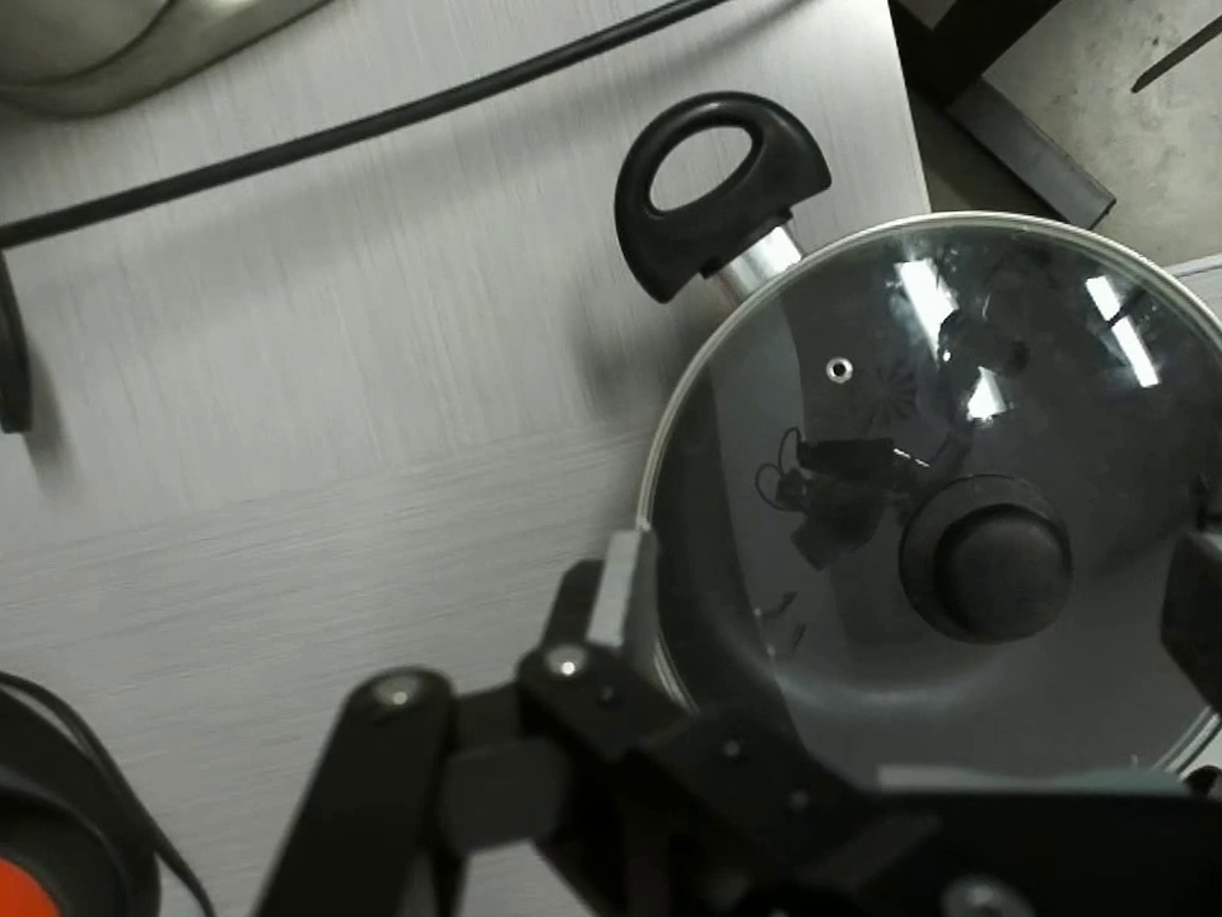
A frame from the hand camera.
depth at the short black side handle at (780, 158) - 34.9 cm
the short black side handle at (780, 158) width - 8.1 cm
